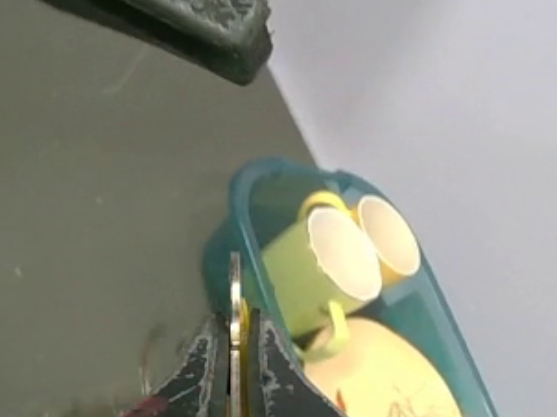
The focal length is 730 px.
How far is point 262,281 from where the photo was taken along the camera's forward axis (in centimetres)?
53.3

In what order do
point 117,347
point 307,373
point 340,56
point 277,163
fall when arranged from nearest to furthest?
point 117,347 < point 307,373 < point 277,163 < point 340,56

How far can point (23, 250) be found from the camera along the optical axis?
0.503 meters

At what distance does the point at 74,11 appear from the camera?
0.195 m

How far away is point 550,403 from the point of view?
71.5 centimetres

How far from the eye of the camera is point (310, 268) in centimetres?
54.6

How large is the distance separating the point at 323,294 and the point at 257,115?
0.325 m

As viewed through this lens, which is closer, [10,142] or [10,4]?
[10,142]

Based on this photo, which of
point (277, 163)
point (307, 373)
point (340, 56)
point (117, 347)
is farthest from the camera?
point (340, 56)

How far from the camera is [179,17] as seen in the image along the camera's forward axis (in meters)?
0.156

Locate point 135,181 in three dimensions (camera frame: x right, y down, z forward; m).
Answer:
(-0.123, -0.023, 0.622)

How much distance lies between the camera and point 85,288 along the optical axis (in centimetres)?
52.4

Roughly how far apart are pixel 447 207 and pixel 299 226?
274 millimetres

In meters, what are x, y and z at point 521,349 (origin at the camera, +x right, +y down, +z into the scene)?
(0.246, 0.144, 0.734)

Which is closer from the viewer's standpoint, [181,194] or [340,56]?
[181,194]

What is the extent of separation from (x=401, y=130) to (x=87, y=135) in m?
0.363

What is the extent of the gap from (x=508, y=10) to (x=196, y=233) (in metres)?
0.388

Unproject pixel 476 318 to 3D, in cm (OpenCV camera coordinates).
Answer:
(20.8, 11.6, 76.3)

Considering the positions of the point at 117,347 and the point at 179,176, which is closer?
the point at 117,347

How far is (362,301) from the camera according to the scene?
0.556 m

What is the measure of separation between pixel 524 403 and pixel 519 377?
2.7 centimetres

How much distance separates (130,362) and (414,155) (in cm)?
42.3

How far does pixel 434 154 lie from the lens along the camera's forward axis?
792 mm
